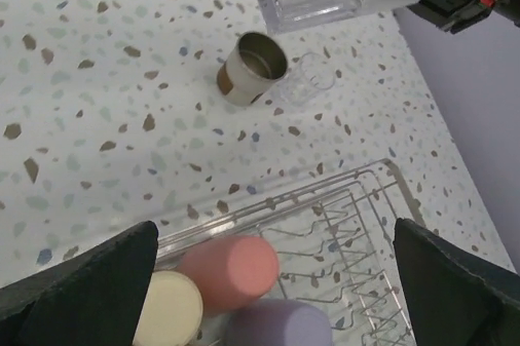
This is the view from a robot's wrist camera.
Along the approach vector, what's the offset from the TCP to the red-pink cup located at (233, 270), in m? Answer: 0.077
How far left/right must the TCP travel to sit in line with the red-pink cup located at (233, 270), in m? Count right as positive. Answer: -0.047
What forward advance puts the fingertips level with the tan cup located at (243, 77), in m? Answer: 0.337
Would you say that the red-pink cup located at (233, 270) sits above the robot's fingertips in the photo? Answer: no
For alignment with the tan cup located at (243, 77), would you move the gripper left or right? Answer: left
